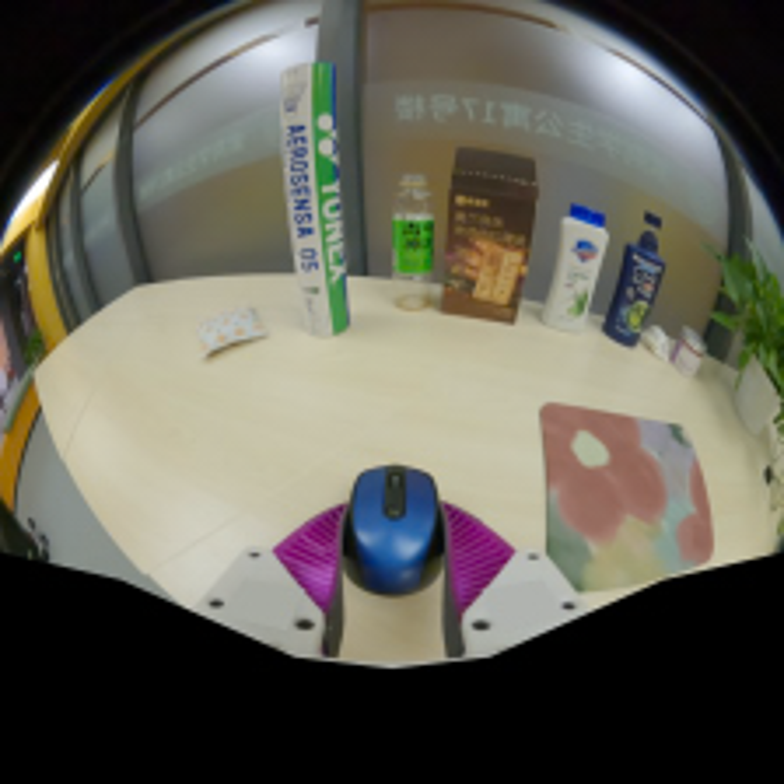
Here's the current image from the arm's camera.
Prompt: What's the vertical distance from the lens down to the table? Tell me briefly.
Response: The lens's height over the table is 227 mm.

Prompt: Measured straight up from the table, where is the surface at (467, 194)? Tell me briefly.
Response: The surface at (467, 194) is 188 mm above the table.

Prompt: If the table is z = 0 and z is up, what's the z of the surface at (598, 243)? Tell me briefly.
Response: Relative to the table, the height of the surface at (598, 243) is 157 mm.

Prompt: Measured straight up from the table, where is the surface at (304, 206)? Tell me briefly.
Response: Measured up from the table, the surface at (304, 206) is at 183 mm.

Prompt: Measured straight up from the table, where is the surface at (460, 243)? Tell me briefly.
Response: Measured up from the table, the surface at (460, 243) is at 116 mm.

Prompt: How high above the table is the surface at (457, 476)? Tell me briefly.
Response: The surface at (457, 476) is 0 mm above the table.

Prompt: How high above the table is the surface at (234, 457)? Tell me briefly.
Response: Relative to the table, the height of the surface at (234, 457) is 0 mm.

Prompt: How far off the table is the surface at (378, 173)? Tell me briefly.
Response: The surface at (378, 173) is 206 mm above the table.

